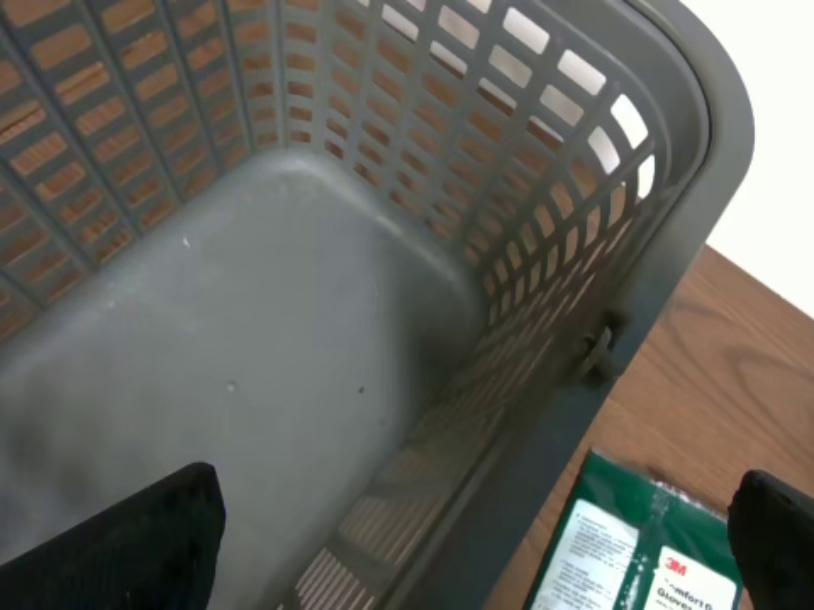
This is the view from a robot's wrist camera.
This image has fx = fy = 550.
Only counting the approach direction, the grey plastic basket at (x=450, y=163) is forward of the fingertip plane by 310 millimetres.
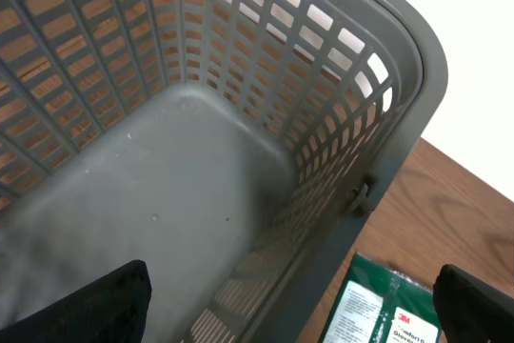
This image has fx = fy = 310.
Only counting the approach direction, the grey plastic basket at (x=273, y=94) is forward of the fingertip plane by 318 millimetres.
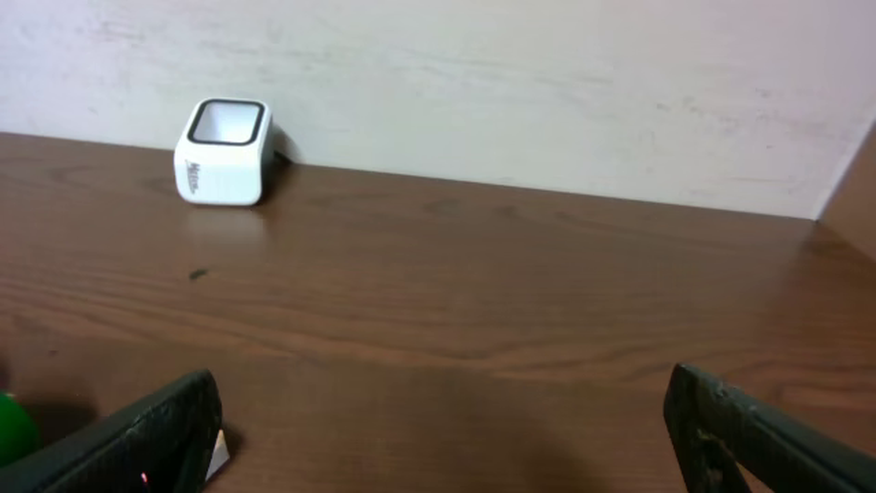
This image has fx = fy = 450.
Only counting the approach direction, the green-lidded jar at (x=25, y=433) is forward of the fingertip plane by 83 millimetres.
